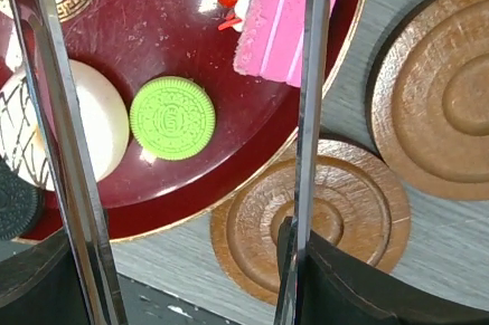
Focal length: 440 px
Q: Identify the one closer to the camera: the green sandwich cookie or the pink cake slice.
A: The pink cake slice
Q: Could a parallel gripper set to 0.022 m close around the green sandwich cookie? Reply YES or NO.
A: NO
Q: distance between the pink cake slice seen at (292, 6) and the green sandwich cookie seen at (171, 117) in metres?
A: 0.079 m
